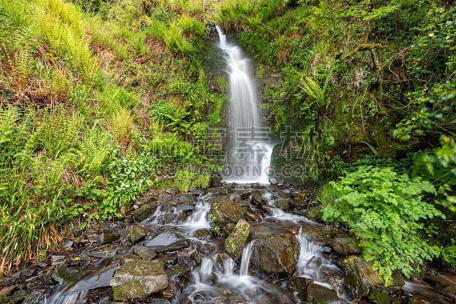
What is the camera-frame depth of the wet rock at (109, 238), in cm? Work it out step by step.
Edge pixels: (99, 237), (119, 237)
Actual size across the view ≈ 39.5 cm
Size in the image = 119 - 99 = 20 px
Focal length ≈ 180 px
Distance = focal length · actual size / size in the image = 180 · 39.5 / 20 = 355.5 cm
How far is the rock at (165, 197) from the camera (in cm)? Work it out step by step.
Edge pixels: (158, 197), (172, 196)
Actual size across the view ≈ 36.8 cm
Size in the image = √((172 - 158)² + (197 - 196)²) = 14 px
Distance = focal length · actual size / size in the image = 180 · 36.8 / 14 = 473.1 cm
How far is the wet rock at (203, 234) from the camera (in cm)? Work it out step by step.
Edge pixels: (193, 234), (211, 234)
Actual size across the view ≈ 37.0 cm
Size in the image = 211 - 193 = 18 px
Distance = focal length · actual size / size in the image = 180 · 37.0 / 18 = 370.0 cm
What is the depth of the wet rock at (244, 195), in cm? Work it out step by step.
Edge pixels: (237, 193), (251, 193)
Actual size across the view ≈ 37.8 cm
Size in the image = 251 - 237 = 14 px
Distance = focal length · actual size / size in the image = 180 · 37.8 / 14 = 486.0 cm
